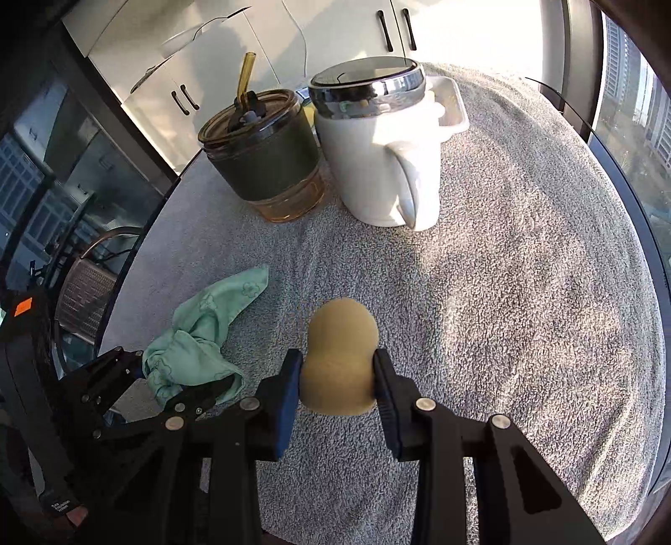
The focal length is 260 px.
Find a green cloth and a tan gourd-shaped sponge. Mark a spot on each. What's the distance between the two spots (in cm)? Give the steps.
Green cloth: at (185, 356), depth ≈ 13.2 cm
Tan gourd-shaped sponge: at (336, 373), depth ≈ 10.1 cm
Gap across the image ≈ 9.1 cm
Depth gap = 13.2 − 10.1 = 3.1 cm
Straight-line distance = √(gap across the image² + depth gap²) = √(9.1² + 3.1²) = 9.6 cm
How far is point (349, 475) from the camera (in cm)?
13.0
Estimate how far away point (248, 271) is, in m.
0.193
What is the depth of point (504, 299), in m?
0.150
